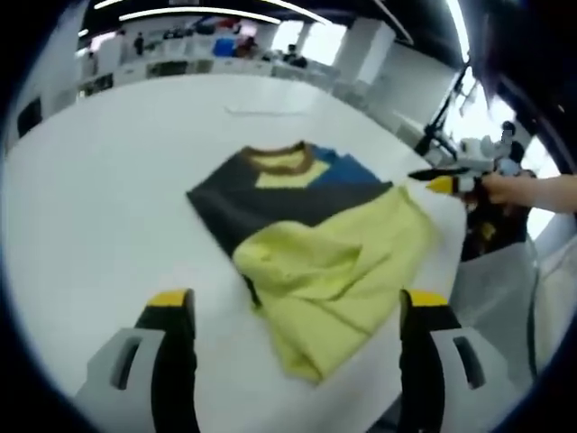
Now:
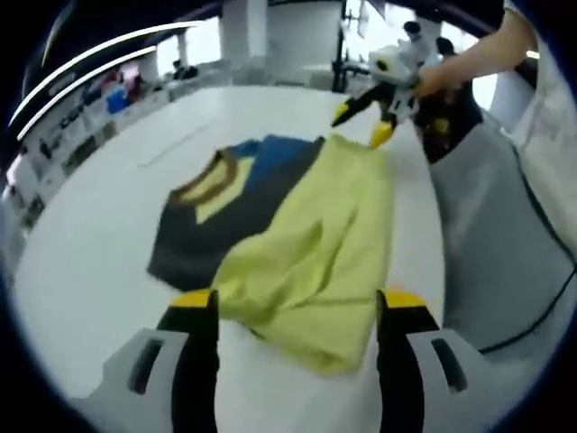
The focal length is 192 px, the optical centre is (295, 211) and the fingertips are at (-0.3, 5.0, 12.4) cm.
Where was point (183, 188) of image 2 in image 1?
[258, 151]
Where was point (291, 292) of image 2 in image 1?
[309, 286]
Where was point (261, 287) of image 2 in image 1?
[290, 265]
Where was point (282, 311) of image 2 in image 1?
[293, 297]
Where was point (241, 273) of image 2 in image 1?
[277, 245]
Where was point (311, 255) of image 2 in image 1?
[340, 267]
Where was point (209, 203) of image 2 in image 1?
[274, 177]
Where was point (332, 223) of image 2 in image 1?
[368, 253]
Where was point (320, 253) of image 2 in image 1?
[348, 270]
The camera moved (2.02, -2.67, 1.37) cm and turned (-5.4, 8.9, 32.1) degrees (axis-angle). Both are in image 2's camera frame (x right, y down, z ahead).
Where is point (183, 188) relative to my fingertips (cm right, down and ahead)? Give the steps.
In image 1: (258, 151)
Lens distortion: too large to triangulate
Depth by eye ≈ 25.6 cm
Right of the camera ≈ -17.2 cm
Down from the camera ≈ -3.6 cm
From the fingertips = (right, down, depth) - fingertips = (-17.2, -3.6, 25.6) - (-0.3, 5.0, 12.4) = (-16.9, -8.6, 13.2) cm
Between the fingers? no
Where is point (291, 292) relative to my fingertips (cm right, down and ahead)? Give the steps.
In image 1: (309, 286)
Lens distortion: too large to triangulate
Depth by eye ≈ 14.8 cm
Right of the camera ≈ -0.4 cm
Down from the camera ≈ 6.7 cm
From the fingertips = (right, down, depth) - fingertips = (-0.4, 6.7, 14.8) - (-0.3, 5.0, 12.4) = (-0.1, 1.7, 2.4) cm
Between the fingers? no
